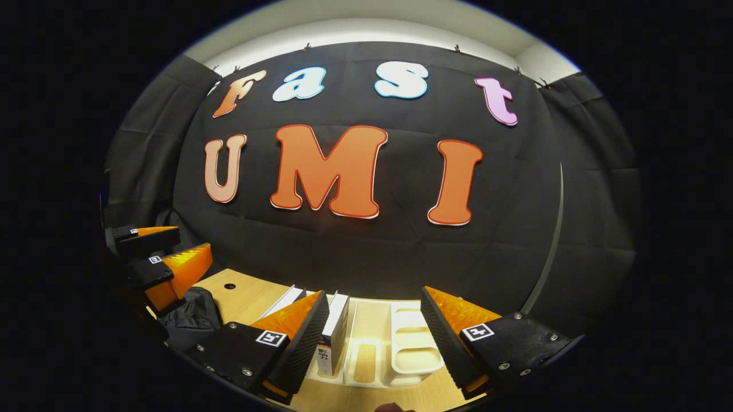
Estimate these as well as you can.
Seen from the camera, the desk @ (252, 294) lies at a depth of 534 millimeters.
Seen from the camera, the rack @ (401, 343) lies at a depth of 251 millimeters.
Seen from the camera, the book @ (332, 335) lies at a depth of 228 millimeters.
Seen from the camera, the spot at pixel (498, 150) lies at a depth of 493 millimeters.
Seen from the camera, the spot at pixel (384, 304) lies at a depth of 371 millimeters.
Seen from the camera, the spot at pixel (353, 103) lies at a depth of 492 millimeters.
